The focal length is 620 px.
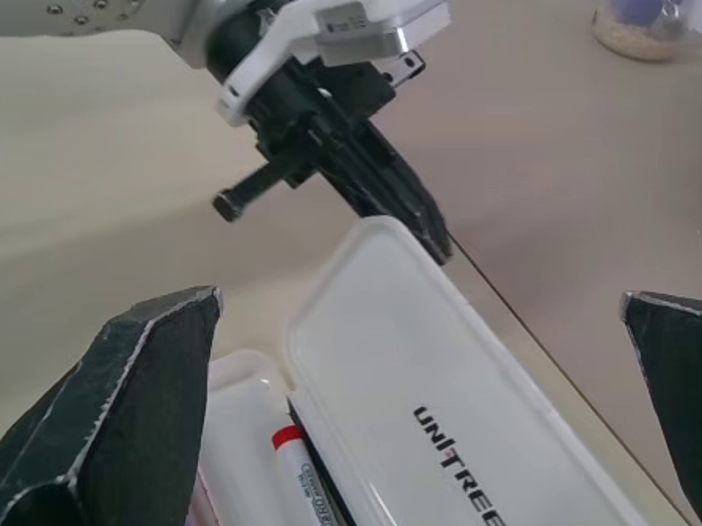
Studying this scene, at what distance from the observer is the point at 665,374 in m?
0.089

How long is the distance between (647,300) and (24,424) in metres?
0.084

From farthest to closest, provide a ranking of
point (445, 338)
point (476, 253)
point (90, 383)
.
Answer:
point (476, 253) → point (445, 338) → point (90, 383)

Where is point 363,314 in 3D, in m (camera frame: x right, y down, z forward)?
(0.006, 0.022, 0.273)

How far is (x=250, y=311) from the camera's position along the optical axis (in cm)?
32.6

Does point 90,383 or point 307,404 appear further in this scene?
point 307,404

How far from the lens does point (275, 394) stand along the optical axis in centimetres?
29.5

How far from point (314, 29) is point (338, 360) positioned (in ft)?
0.461

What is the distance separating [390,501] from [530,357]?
0.378ft

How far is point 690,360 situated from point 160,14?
0.800 ft

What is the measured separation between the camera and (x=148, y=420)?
0.239ft

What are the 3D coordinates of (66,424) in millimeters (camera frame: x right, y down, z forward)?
(-28, 16, 64)

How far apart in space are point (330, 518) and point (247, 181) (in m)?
0.141

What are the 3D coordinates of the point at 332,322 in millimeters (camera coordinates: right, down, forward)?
(-8, 27, 287)

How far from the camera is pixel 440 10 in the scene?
0.749 feet

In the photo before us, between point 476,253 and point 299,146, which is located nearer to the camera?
point 299,146

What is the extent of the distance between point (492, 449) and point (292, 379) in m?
0.110

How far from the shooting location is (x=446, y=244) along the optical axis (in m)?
0.287

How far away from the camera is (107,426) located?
64mm

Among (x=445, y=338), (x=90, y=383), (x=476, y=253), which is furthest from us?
(x=476, y=253)

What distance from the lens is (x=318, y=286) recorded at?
0.294 m

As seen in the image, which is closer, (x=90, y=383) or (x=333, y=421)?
(x=90, y=383)

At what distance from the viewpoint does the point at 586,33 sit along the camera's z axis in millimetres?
572
